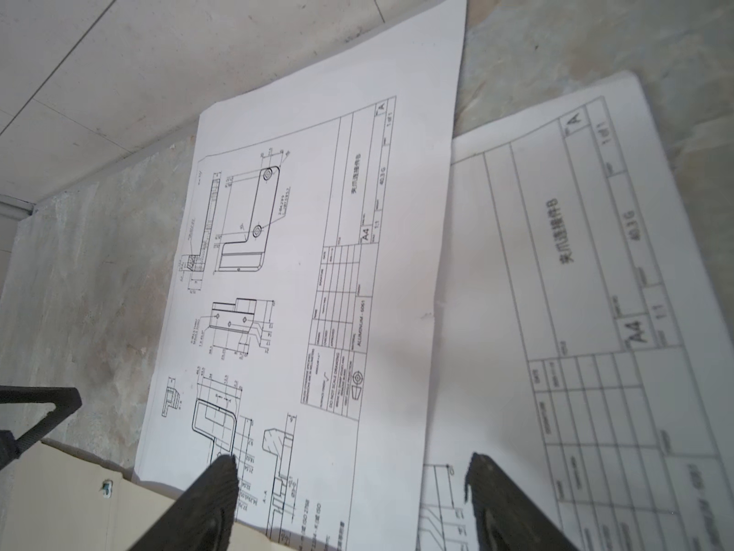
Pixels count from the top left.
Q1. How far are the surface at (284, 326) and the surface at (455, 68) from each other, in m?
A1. About 0.145 metres

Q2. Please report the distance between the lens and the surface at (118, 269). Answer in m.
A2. About 0.290 metres

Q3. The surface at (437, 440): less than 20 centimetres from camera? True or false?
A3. True

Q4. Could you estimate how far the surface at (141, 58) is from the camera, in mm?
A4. About 229 millimetres

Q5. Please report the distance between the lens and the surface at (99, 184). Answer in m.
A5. About 0.361 metres

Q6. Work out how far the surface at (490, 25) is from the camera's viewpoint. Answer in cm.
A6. About 14.5 centimetres

